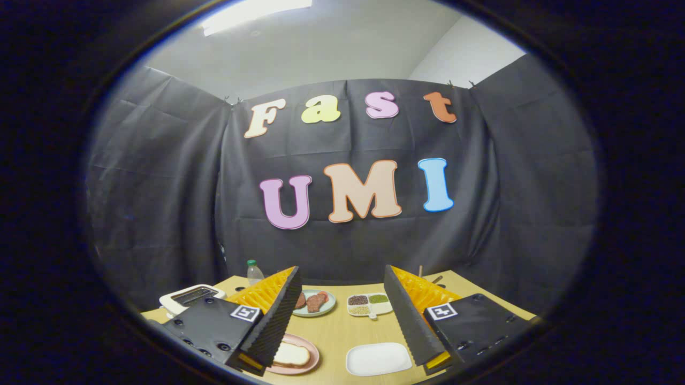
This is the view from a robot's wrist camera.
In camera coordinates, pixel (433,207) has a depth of 799 mm.
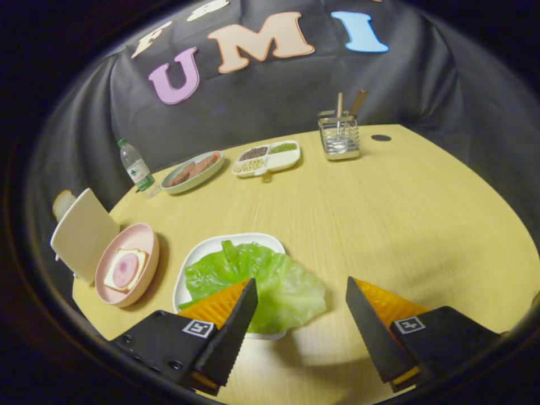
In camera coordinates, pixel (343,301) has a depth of 133 mm.
